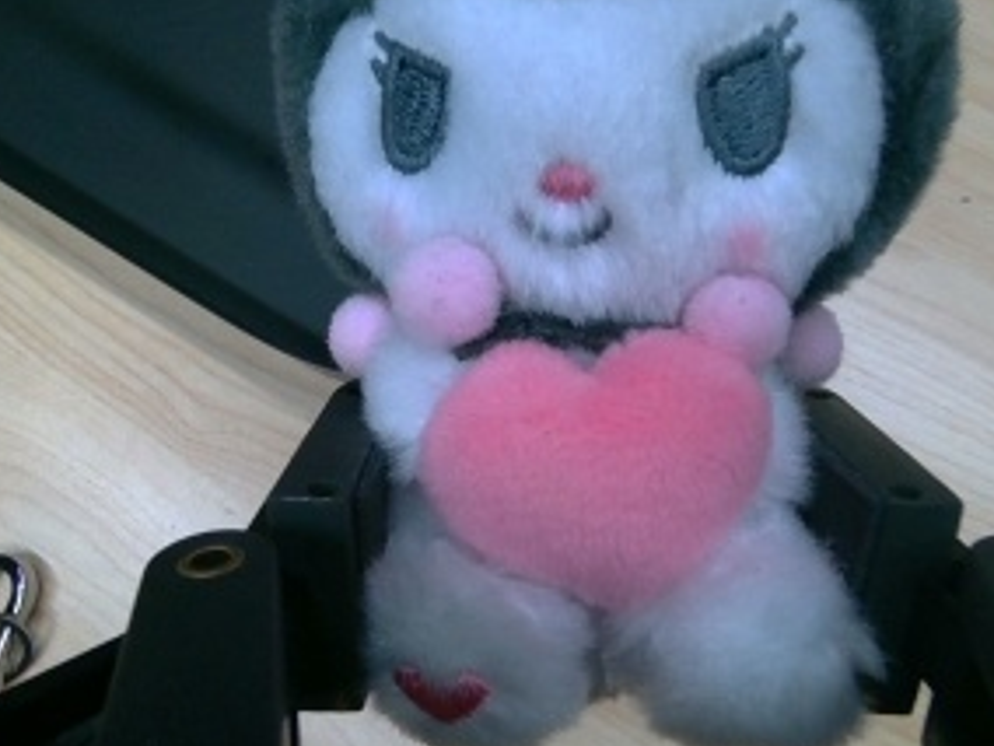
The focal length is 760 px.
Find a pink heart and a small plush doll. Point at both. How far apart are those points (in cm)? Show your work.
Pink heart: pixel (593, 467), depth ≈ 5.8 cm
Small plush doll: pixel (614, 166), depth ≈ 6.0 cm
Offset across the image ≈ 2.3 cm
Depth offset = 6.0 − 5.8 = 0.2 cm
Straight-line distance = √(offset across the image² + depth offset²) = √(2.3² + 0.2²) = 2.3 cm
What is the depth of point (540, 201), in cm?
6.1
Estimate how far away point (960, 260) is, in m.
0.242
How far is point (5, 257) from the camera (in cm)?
25.9
